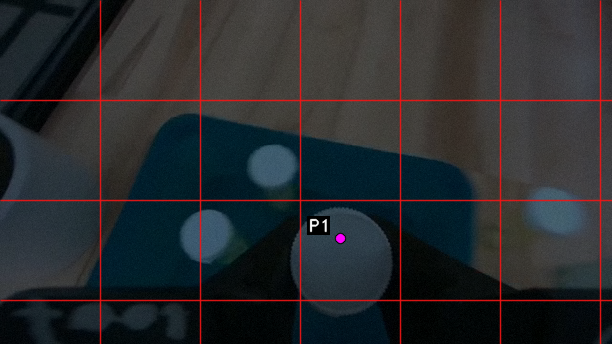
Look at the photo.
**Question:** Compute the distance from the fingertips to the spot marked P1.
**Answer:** 2.9 centimetres.

